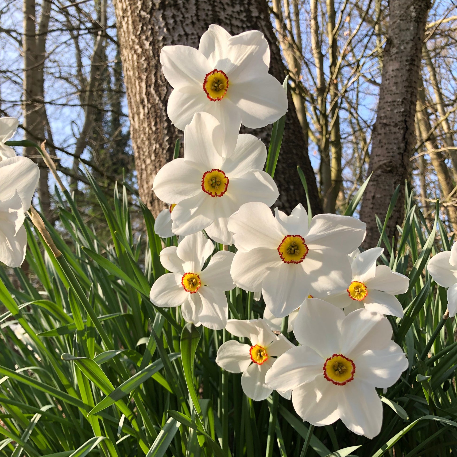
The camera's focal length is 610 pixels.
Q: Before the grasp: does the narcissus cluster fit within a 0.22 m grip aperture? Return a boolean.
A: true
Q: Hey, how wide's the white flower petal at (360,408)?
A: ~0.018 m
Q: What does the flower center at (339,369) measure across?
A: ~0.014 m
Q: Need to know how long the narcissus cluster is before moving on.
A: ~0.193 m
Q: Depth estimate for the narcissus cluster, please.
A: ~0.268 m
